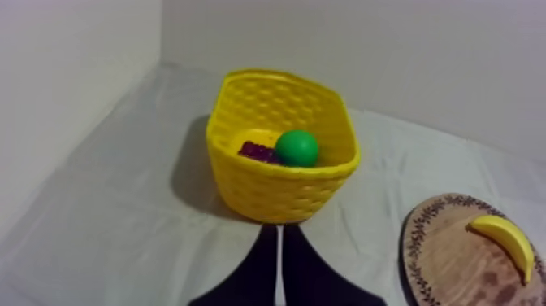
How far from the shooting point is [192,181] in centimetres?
44.7

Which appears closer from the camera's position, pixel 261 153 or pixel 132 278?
pixel 132 278

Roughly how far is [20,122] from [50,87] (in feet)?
0.245

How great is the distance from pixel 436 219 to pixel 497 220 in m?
0.116

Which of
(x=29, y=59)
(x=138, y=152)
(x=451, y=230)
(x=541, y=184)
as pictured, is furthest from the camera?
(x=541, y=184)

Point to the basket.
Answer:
(280, 191)

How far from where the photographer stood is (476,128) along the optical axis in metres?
0.648

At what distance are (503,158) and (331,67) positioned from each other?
0.477 meters

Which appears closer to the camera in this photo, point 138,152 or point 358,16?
point 138,152

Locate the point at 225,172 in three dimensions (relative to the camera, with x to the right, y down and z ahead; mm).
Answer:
(-53, 19, 352)

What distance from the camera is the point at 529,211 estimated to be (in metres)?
0.477

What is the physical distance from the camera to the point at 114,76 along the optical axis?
544 mm

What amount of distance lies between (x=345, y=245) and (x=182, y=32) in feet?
1.892

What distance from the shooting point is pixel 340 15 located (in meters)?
0.585

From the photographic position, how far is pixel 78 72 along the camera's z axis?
429mm

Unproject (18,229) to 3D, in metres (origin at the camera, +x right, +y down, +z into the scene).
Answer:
(-0.352, 0.101, 0.320)

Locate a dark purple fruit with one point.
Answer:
(259,151)

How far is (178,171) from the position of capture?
0.460 metres

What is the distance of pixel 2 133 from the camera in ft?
0.962

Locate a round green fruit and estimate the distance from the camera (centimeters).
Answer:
(296,148), 45.5 centimeters

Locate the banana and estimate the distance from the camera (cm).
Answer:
[505, 242], 38.9 cm
